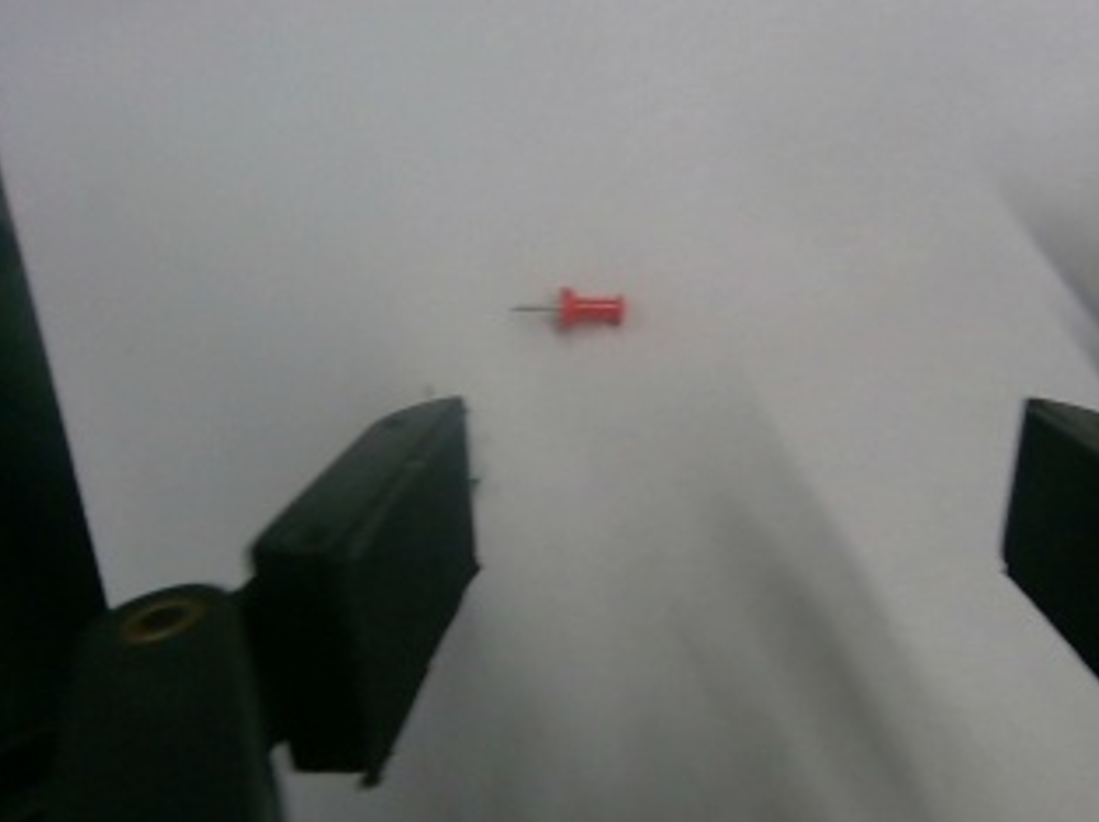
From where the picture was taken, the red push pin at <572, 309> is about 6.2 inches away.
